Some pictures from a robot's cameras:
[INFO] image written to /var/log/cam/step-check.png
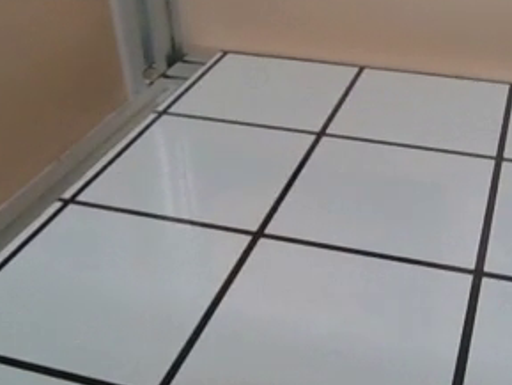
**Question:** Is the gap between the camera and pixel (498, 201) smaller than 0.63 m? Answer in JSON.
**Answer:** {"result": true}

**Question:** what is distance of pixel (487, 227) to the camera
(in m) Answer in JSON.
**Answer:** {"result_m": 0.314}

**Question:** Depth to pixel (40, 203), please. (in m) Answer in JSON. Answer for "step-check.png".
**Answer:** {"result_m": 0.353}

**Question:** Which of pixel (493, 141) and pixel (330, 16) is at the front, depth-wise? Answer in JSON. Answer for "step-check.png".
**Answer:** {"result": "pixel (493, 141)"}

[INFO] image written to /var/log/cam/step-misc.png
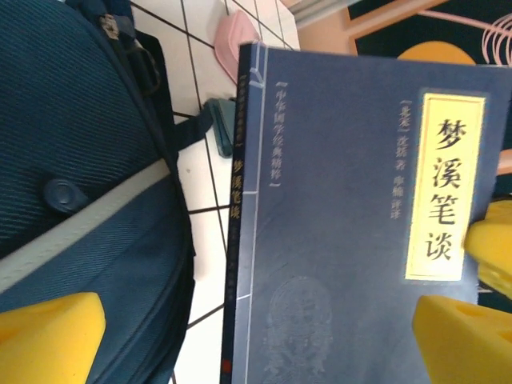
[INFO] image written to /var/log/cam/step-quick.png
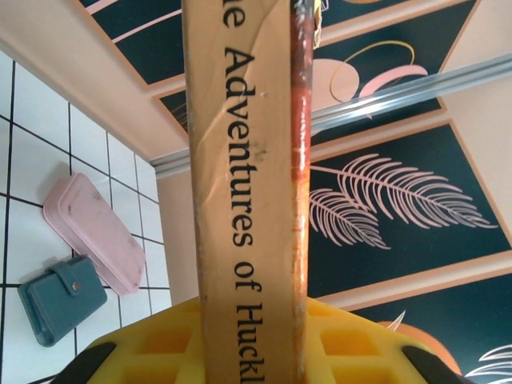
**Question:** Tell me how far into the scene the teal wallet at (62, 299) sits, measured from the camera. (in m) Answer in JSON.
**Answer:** {"result_m": 0.372}

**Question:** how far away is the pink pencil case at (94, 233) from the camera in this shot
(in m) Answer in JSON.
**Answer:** {"result_m": 0.443}

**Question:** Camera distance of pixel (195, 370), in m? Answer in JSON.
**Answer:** {"result_m": 0.056}

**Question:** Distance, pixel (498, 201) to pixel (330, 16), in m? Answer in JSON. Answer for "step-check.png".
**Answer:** {"result_m": 0.222}

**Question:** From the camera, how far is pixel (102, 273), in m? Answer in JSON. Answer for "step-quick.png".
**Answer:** {"result_m": 0.467}

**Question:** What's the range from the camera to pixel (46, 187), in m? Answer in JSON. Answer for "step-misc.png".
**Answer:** {"result_m": 0.129}

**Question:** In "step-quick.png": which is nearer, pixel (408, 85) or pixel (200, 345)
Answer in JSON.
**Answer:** {"result": "pixel (200, 345)"}

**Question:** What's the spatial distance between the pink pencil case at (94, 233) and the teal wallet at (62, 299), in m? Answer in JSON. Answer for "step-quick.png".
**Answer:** {"result_m": 0.099}

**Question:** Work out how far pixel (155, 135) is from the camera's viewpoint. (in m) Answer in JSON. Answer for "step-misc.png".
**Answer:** {"result_m": 0.182}

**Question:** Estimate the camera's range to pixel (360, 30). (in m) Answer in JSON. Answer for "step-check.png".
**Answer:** {"result_m": 0.497}

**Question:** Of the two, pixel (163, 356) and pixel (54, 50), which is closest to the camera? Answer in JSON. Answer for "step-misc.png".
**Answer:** {"result": "pixel (54, 50)"}

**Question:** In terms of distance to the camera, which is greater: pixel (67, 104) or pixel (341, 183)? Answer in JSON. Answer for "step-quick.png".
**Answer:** {"result": "pixel (341, 183)"}

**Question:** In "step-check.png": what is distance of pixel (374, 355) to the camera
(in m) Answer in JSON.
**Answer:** {"result_m": 0.252}

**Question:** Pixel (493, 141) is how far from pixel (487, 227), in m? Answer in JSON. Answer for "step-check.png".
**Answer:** {"result_m": 0.084}

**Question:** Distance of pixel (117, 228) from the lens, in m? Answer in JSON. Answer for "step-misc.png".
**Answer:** {"result_m": 0.150}

